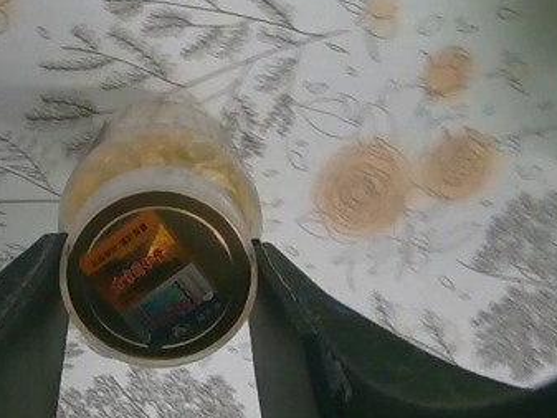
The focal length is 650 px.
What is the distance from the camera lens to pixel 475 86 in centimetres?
26.6

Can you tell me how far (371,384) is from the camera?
7.2 cm

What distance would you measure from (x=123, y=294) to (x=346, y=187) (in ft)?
0.490

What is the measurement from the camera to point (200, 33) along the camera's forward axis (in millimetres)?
227

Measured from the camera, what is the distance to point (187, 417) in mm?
277

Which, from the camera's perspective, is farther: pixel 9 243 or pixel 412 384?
pixel 9 243

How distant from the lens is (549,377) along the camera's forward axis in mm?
325

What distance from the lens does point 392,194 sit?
0.888ft

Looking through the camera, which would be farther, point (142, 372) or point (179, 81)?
point (142, 372)

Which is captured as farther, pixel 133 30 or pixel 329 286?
pixel 329 286

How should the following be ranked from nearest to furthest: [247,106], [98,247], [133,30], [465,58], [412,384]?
[412,384]
[98,247]
[133,30]
[247,106]
[465,58]

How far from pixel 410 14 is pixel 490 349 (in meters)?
0.155

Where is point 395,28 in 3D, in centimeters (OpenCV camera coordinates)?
(4.3, -6.7, 24.8)

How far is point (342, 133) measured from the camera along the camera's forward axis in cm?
25.5

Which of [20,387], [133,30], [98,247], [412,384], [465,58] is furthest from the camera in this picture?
[465,58]

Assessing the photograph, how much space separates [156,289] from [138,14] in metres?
0.125

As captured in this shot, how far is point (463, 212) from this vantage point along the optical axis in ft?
0.928

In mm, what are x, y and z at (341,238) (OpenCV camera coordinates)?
(24, 12, 270)

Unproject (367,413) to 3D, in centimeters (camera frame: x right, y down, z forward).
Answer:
(0.8, 1.9, 6.4)

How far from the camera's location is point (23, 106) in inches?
8.50

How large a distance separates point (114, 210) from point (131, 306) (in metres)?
0.020

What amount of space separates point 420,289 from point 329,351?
0.210 metres
